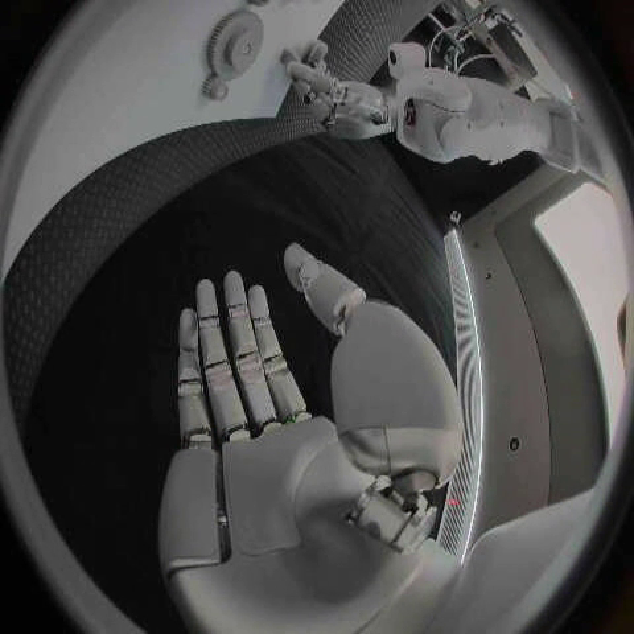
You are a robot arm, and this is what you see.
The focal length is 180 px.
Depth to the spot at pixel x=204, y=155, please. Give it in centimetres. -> 17.0 centimetres
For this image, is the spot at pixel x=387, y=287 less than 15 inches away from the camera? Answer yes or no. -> no
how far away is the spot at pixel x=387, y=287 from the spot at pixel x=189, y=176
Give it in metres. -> 0.956 metres
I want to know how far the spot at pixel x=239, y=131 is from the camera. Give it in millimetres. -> 194 millimetres
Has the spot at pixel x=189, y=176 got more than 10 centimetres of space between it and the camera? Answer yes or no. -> yes
